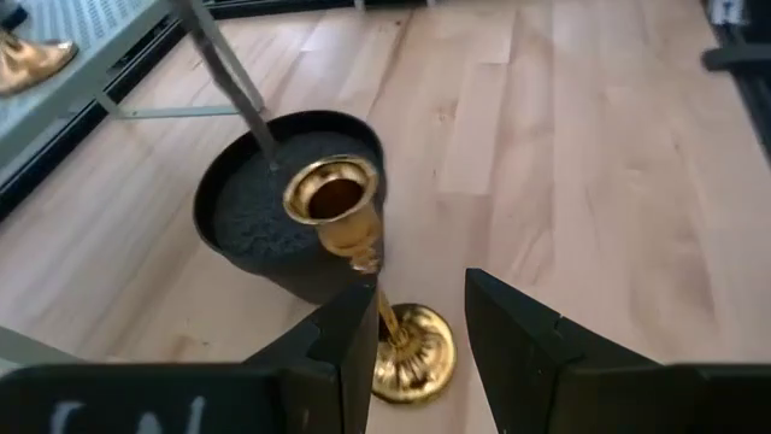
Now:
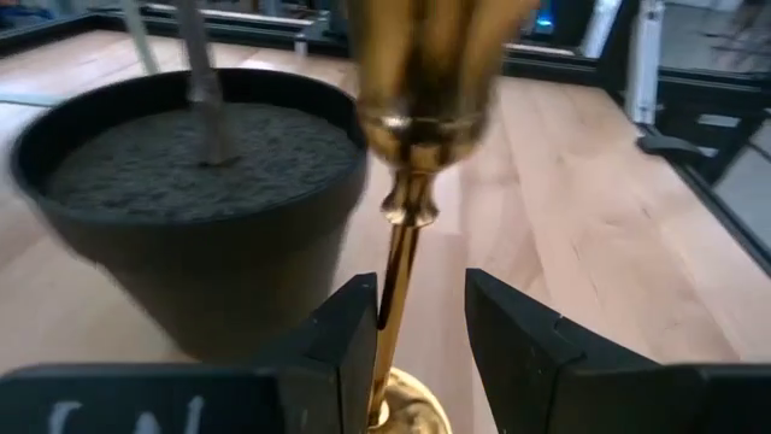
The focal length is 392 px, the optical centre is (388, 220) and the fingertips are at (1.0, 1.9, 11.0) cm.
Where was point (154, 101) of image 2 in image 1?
[252, 146]
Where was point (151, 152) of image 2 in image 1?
[257, 190]
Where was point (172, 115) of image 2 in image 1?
[263, 153]
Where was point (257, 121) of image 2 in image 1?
[314, 149]
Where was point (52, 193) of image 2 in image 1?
[216, 233]
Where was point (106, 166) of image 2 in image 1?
[236, 205]
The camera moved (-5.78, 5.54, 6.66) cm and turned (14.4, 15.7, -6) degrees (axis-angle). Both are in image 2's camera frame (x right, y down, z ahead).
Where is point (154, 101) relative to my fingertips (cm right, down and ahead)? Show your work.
Same point in image 1: (252, 146)
Lens distortion: small
Corrected for the turn = (252, 146) rotated by (-14.4, -15.7, 6) degrees = (125, 221)
Disparity in y = 221 - 101 = 120 px
Pixels from centre = 221 - 220 = 1 px
Depth = (focal length * move down - pixels from centre * move ahead) / disparity = (392 * 5.54 - 1 * 6.66) / 120 = (2171.68 - 6.66) / 120 = 2165.02 / 120 = 18.0 cm
Right of the camera ≈ -10.9 cm
Down from the camera ≈ -5.5 cm
Offset = (right, down, depth) - fingertips = (-10.9, -5.5, 18.0) - (1.0, 1.9, 11.0) = (-11.9, -7.4, 7.0) cm
Would closing now pinch that exact spot? no
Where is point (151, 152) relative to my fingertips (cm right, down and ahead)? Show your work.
Same point in image 1: (257, 190)
Lens distortion: small
Corrected for the turn = (257, 190) rotated by (-14.4, -15.7, 6) degrees = (119, 271)
Disparity in y = 271 - 152 = 119 px
Pixels from centre = 271 - 220 = 51 px
Depth = (focal length * move down - pixels from centre * move ahead) / disparity = (392 * 5.54 - 51 * 6.66) / 119 = (2171.68 - 339.66) / 119 = 1832.02 / 119 = 15.4 cm
Right of the camera = (x - centre x) * depth / focal length = (151 - 388) * 15.4 / 392 = -9.3 cm
Down from the camera = (y - centre y) * depth / focal length = (152 - 220) * 15.4 / 392 = -2.7 cm
Offset = (right, down, depth) - fingertips = (-9.3, -2.7, 15.4) - (1.0, 1.9, 11.0) = (-10.3, -4.6, 4.4) cm
Would closing now pinch that exact spot? no
